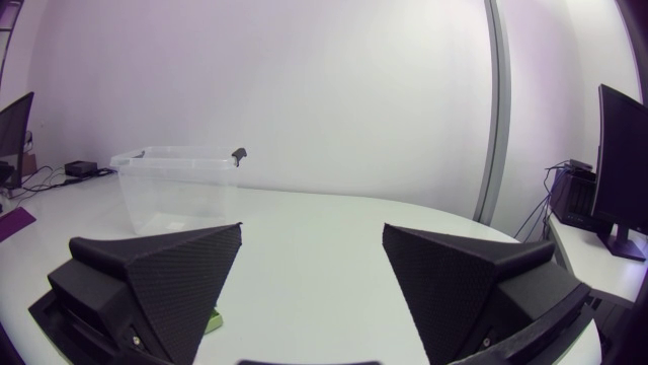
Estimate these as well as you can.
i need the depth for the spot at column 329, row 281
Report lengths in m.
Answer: roughly 0.349 m
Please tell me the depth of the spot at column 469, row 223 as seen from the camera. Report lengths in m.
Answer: roughly 0.574 m
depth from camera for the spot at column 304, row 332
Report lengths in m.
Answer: roughly 0.240 m
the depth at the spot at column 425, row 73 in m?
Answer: roughly 0.713 m
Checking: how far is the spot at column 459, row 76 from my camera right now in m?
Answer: roughly 0.710 m
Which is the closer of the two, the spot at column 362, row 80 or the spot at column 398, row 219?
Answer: the spot at column 398, row 219
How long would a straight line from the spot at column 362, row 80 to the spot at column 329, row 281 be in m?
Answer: roughly 0.632 m
